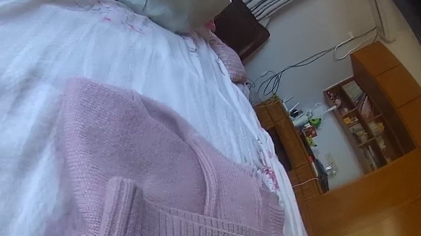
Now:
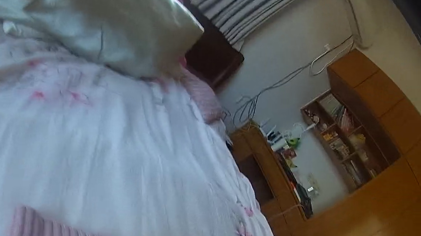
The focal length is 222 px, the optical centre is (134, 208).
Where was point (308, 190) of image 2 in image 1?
[326, 168]
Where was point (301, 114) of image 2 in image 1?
[324, 96]
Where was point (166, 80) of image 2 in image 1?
[197, 38]
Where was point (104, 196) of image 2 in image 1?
[159, 79]
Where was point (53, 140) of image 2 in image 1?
[122, 42]
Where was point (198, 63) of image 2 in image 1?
[225, 35]
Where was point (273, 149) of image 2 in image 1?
[295, 124]
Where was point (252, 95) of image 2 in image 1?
[277, 71]
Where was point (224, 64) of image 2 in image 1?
[251, 38]
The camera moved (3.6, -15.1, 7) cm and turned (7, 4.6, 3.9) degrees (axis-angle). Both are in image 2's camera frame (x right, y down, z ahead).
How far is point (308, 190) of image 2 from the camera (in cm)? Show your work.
Same point in image 1: (326, 168)
Lens distortion: too large to triangulate
Depth ≈ 181.8 cm
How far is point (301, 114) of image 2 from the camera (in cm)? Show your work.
Same point in image 1: (324, 96)
Lens distortion: too large to triangulate
Depth ≈ 189.2 cm
